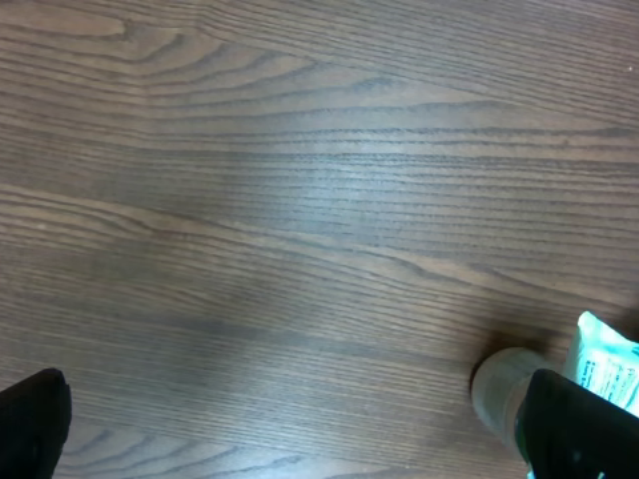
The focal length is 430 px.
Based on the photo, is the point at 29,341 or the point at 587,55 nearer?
the point at 29,341

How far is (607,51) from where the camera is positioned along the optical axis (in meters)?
0.328

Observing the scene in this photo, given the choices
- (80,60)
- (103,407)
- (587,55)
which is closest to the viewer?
(80,60)

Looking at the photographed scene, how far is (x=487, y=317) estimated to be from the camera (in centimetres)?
33.3

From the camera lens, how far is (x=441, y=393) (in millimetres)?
333

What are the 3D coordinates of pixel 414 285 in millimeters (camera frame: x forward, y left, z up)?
(323, -69, -34)

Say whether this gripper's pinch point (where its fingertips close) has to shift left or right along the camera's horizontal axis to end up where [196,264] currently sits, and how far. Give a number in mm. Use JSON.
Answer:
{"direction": "left", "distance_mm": 80}

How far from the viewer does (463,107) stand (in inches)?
12.47

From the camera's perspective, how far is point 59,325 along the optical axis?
0.292m

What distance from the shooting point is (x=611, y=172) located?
0.336 meters

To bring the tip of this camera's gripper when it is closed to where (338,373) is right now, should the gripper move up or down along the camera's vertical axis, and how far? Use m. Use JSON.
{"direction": "down", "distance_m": 0.065}

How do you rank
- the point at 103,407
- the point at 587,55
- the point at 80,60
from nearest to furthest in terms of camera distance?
the point at 80,60 → the point at 103,407 → the point at 587,55

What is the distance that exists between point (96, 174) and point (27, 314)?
4.33 inches

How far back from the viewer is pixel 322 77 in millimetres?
302

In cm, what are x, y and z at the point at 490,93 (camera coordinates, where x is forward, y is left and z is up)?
(31.9, -12.2, 10.5)

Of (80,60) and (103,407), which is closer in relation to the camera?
(80,60)

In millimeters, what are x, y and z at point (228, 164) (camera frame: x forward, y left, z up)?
(298, 64, 52)

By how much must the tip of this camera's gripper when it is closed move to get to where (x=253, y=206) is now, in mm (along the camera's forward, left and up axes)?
(208, 39, 57)

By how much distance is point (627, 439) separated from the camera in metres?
0.067

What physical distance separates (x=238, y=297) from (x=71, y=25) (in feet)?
0.708

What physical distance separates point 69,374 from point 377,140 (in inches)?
10.85

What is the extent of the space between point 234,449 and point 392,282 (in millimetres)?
169

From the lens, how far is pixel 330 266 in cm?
31.4

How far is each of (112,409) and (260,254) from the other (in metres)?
0.155

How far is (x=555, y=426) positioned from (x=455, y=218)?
0.257 meters

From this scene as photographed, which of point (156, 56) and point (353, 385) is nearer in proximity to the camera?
point (156, 56)

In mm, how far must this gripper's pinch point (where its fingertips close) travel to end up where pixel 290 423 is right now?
248
